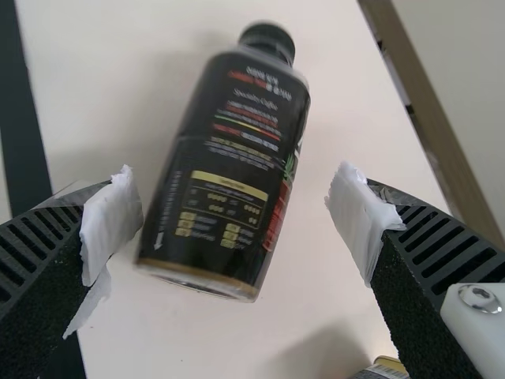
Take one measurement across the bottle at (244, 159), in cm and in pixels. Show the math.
Actual size ≈ 5.5 cm
Opposite edges: (176, 138), (294, 175)
Apparent size = √((294 - 176)² + (175 - 138)²) = 124 px
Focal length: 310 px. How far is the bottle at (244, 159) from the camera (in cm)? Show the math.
Distance = focal length · actual size / apparent size = 310 · 5.5 / 124 = 13.8 cm
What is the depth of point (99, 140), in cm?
18.7
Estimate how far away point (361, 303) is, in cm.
22.3
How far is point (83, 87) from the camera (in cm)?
19.3
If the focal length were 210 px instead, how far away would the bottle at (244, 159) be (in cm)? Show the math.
Distance = focal length · actual size / apparent size = 210 · 5.5 / 124 = 9.3 cm
